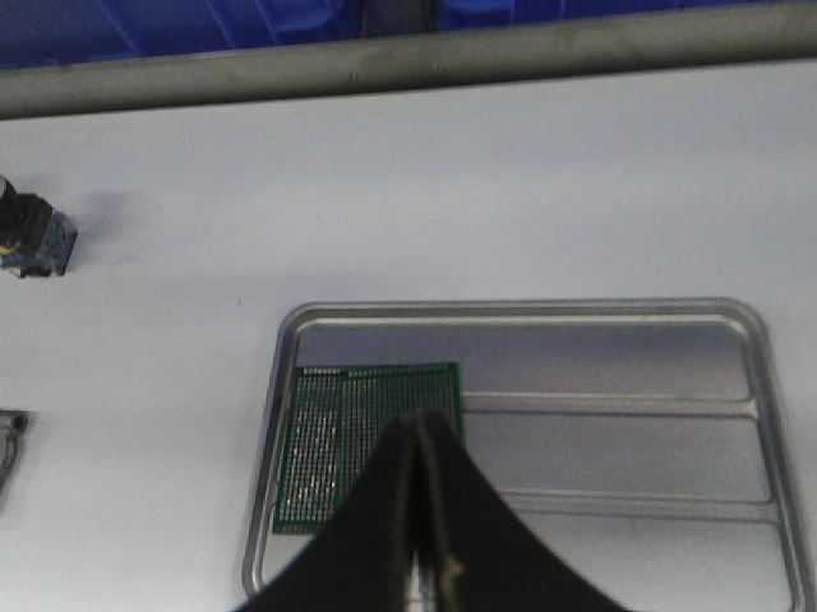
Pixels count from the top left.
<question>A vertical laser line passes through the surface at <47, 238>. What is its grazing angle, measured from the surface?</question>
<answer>1 deg</answer>
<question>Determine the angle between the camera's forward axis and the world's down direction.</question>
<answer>28 deg</answer>
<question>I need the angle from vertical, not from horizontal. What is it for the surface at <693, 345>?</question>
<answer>86 deg</answer>
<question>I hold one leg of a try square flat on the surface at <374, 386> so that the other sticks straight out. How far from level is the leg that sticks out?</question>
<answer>88 deg</answer>
